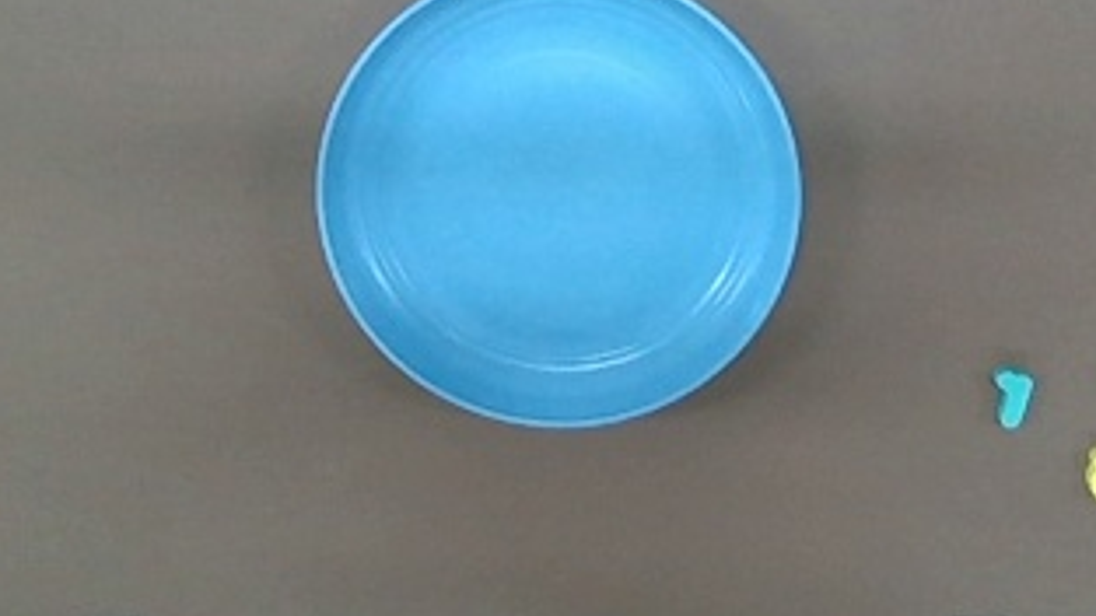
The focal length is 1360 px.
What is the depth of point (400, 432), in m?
0.60
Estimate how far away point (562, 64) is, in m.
0.56
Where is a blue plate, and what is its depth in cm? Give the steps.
Pixel: (562, 155)
Endpoints: (320, 194), (800, 194)
Size in pixels = 800 - 320 = 480 px
Real size: about 19.7 cm
Distance = focal length * real size / size in pixels = 1360 * 19.7 / 480 = 55.8 cm
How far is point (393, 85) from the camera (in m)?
0.56
